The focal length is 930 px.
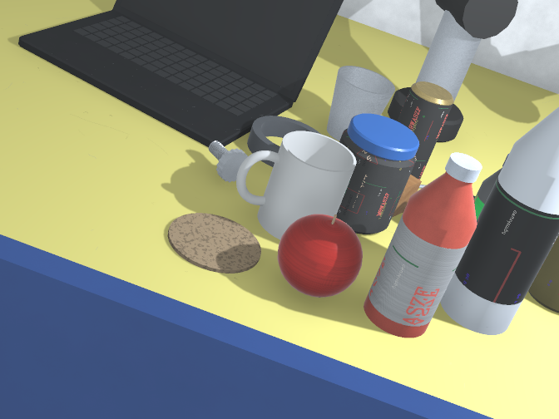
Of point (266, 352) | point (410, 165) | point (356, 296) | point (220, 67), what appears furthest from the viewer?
point (220, 67)

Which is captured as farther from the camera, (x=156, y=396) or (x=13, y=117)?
(x=13, y=117)

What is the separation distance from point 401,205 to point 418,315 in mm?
234

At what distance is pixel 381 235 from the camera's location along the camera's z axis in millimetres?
1046

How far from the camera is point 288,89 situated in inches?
49.59

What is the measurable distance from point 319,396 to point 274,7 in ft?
2.78

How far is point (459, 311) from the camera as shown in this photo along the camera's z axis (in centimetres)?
93.9

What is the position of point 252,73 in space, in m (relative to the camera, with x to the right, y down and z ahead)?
(-0.037, -0.187, 1.276)

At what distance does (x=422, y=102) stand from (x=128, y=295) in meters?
0.65

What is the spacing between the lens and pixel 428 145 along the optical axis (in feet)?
3.63

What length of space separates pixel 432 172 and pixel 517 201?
35.8 centimetres

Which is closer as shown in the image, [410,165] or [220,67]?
[410,165]

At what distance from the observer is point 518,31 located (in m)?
1.61

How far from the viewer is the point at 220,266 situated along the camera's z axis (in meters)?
0.90

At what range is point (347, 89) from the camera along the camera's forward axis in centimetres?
117.9

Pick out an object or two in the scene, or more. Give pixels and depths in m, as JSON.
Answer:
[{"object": "cup", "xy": [356, 97], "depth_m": 1.177}, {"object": "laptop", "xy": [195, 58], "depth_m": 1.277}, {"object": "mug", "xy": [299, 179], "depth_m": 0.939}, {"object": "bottle", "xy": [425, 251], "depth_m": 0.845}]

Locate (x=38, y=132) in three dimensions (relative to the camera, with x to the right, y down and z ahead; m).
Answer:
(-0.264, -0.084, 1.014)

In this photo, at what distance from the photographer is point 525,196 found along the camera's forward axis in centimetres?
86.4
